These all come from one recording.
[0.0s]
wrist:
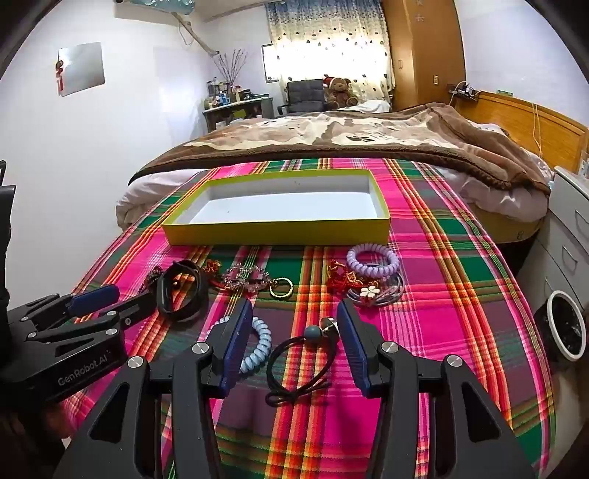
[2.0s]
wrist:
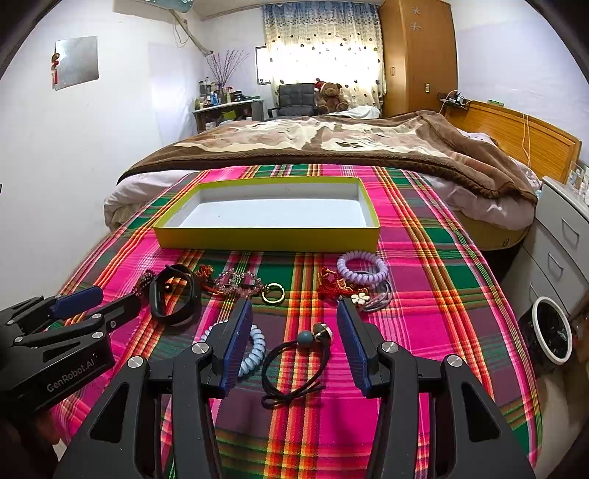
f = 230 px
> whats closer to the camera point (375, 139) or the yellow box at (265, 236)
the yellow box at (265, 236)
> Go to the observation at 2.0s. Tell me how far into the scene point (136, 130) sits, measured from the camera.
131.7cm
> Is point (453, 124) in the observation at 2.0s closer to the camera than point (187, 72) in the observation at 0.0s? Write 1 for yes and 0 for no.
1
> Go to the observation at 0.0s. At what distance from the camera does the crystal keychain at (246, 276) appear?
21.2cm
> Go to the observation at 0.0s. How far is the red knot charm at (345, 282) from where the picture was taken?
18.9cm
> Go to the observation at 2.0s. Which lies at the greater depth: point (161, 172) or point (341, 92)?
point (341, 92)
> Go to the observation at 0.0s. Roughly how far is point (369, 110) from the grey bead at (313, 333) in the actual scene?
245.2cm
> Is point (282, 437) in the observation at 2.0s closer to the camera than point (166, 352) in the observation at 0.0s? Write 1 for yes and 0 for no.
1
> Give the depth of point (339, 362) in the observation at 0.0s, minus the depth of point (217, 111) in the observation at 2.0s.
-209.4cm
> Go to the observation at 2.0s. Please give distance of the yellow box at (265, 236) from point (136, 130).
187.4cm
